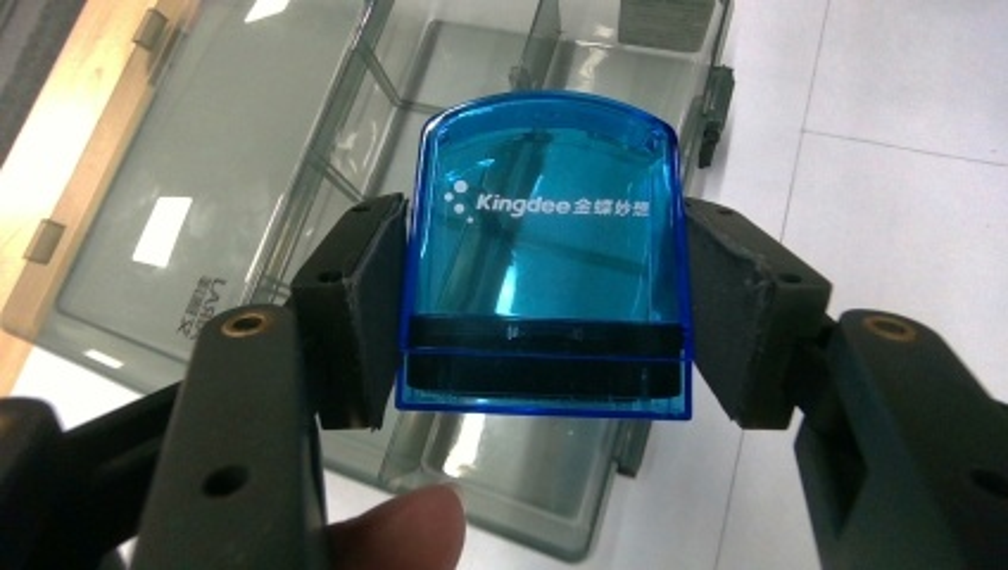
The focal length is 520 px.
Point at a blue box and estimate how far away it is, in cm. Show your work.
Pixel: (547, 326)
Edges: (543, 415), (554, 94)
Size in the image = sqrt((554 - 543)^2 + (415 - 94)^2) = 321 px
Actual size ≈ 6.0 cm
Depth = focal length * actual size / size in the image = 520 * 6.0 / 321 = 9.7 cm
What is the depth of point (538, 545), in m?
0.184
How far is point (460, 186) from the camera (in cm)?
9.8
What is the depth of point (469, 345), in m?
0.091
